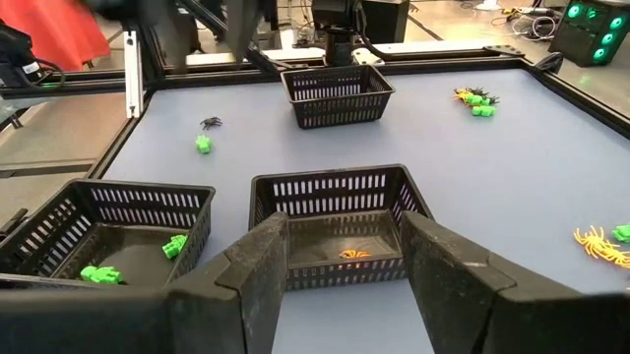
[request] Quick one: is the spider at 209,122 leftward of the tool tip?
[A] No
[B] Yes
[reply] B
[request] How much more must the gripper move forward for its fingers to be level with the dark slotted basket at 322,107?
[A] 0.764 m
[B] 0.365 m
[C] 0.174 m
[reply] B
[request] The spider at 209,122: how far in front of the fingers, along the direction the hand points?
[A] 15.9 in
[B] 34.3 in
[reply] A
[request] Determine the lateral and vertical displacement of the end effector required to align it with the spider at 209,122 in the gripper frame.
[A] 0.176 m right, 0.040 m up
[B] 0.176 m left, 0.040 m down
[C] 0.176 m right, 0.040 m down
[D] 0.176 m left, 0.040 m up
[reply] B
